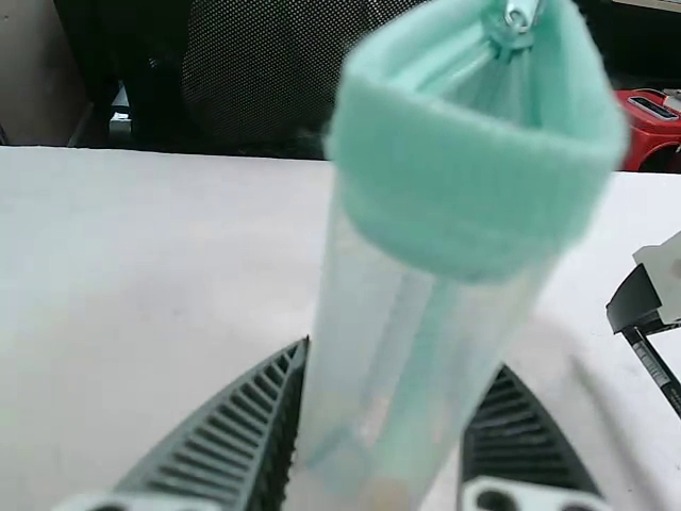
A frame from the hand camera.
how far away is the spot at x=125, y=332 from the camera in this shot Along the camera's viewing axis, the spot at x=125, y=332 is 27.2 centimetres out.
how far away is the spot at x=273, y=313 from the camera in this shot Along the camera's viewing axis, the spot at x=273, y=313 is 28.8 centimetres out.
how far away is the spot at x=597, y=252 from the camera in this shot Along the camera's viewing axis, the spot at x=597, y=252 is 35.3 centimetres out.
how far away is the spot at x=129, y=194 from the camera in this shot Along the camera's viewing axis, the spot at x=129, y=194 is 35.7 centimetres out.
